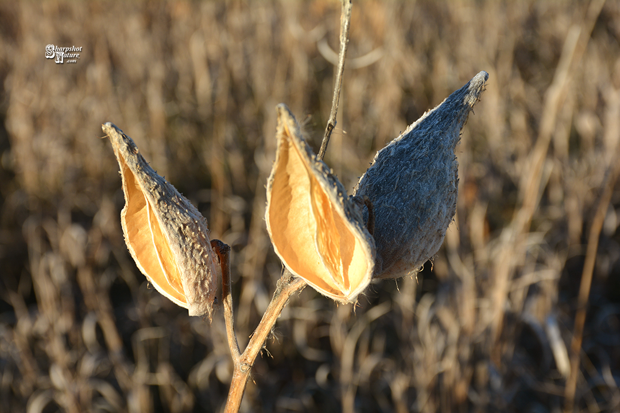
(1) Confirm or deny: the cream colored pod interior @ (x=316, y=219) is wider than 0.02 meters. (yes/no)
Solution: Yes.
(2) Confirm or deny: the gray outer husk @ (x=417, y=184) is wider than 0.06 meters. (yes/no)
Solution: No.
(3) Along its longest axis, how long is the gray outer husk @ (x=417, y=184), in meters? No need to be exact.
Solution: About 0.10 meters.
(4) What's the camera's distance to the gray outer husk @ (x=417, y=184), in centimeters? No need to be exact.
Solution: About 25 centimeters.
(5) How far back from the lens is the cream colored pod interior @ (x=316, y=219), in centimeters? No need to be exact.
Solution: About 23 centimeters.
